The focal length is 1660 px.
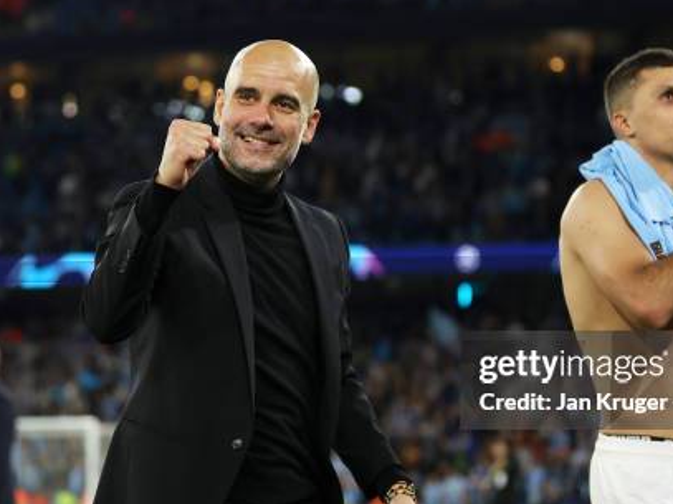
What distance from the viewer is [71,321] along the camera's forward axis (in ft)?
99.7

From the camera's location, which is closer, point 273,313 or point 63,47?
point 273,313

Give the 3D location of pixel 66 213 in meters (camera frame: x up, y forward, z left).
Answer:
(0.67, 29.42, 4.76)

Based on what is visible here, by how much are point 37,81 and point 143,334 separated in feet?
99.0

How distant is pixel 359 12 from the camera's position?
2884cm

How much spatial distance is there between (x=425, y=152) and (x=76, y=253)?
614cm

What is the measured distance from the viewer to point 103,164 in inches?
1199

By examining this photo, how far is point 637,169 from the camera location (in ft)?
15.2

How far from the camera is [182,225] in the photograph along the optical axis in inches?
160

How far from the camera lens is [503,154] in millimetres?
27406

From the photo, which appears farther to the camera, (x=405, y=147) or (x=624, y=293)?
(x=405, y=147)

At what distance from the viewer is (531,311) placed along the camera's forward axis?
1024 inches

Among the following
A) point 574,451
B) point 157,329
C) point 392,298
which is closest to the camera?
point 157,329

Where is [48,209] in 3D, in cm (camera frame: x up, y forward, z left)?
(77, 2993, 516)

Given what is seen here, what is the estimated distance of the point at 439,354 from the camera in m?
26.3

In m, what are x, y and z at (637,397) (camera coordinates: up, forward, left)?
(-0.40, 4.52, -0.82)

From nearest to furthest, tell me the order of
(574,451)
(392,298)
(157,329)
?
1. (157,329)
2. (574,451)
3. (392,298)

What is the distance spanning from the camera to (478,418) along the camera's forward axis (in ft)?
15.2

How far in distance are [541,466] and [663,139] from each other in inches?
701

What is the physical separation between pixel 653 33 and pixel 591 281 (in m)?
24.5

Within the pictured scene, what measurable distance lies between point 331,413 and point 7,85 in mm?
30414

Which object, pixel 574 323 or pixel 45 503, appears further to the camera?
pixel 45 503

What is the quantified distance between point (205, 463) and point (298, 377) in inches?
13.6
